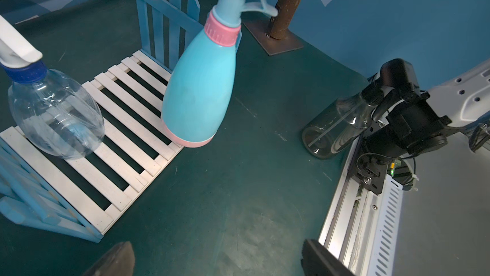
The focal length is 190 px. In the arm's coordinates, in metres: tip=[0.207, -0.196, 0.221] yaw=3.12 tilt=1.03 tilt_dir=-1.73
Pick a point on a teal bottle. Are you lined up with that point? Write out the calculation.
Teal bottle: at (196, 98)
Going straight down, the gripper lands at: (188, 249)
Offset right in the image ~ -0.012 m, ignoring height (the point only appears right of the landing spot because of the viewpoint)
Offset up in the image ~ 0.123 m
Image right, in the arm's axes = (cos(yaw), sin(yaw)) = (cos(3.12), sin(3.12)) = (-1.000, 0.022)
Image up, in the arm's axes = (-sin(yaw), cos(yaw)) = (-0.022, -1.000)
Move = offset right * image right + offset up * image up = -0.012 * (-1.000, 0.022) + 0.123 * (-0.022, -1.000) = (0.009, -0.123) m
Target = tip + move = (0.207, -0.196) + (0.009, -0.123) = (0.216, -0.319) m
Distance to move = sqrt(0.009**2 + (-0.123)**2) = 0.123 m
Lined up (within 0.02 m)? 0.123 >= 0.02, so no
